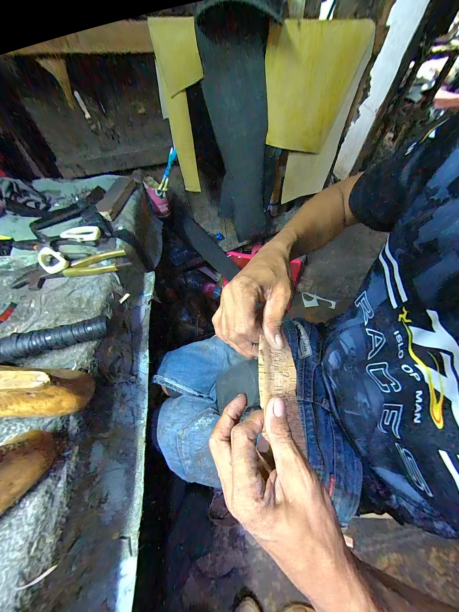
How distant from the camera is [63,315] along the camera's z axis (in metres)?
0.34

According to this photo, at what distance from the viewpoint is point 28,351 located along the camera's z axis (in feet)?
0.90

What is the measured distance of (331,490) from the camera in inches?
11.97

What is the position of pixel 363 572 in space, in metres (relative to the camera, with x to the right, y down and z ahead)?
(0.101, 0.201, 0.148)

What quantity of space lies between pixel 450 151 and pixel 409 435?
0.920 ft

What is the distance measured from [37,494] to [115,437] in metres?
0.11

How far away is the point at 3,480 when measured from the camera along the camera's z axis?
190mm

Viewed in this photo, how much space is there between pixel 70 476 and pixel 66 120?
818 millimetres

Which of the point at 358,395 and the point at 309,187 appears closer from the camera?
the point at 358,395

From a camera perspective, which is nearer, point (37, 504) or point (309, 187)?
point (37, 504)

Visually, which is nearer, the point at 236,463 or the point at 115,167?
the point at 236,463

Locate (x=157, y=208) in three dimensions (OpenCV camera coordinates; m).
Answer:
(-0.239, -0.324, 0.655)

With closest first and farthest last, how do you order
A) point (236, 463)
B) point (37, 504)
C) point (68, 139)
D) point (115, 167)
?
point (236, 463)
point (37, 504)
point (68, 139)
point (115, 167)

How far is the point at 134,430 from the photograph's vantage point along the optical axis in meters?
0.35

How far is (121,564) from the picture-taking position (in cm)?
26.9

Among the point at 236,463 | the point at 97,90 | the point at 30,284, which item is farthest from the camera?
the point at 97,90

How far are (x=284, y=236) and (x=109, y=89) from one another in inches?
24.19

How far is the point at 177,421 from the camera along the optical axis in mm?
360

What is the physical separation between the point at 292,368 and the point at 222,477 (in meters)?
0.13

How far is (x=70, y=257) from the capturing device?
1.312 feet

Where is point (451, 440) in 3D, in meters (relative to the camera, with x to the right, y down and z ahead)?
(0.178, 0.108, 0.158)

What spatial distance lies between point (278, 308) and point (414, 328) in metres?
0.14

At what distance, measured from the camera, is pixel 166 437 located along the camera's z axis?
0.35 meters
